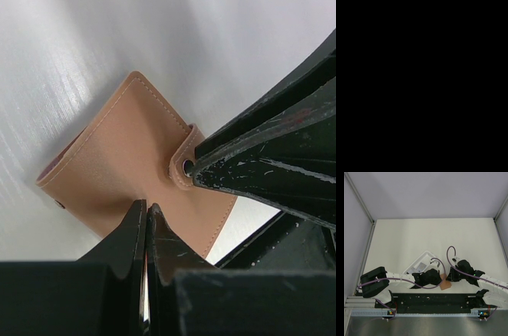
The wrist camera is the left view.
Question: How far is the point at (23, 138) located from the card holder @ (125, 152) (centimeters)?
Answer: 5.0 cm

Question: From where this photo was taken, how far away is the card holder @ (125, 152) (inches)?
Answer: 5.9 in

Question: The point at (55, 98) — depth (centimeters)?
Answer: 14.6 cm

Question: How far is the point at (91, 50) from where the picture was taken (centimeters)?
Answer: 15.3 cm

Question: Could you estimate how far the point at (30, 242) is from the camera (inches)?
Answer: 5.7 in

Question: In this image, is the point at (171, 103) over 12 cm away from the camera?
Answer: yes

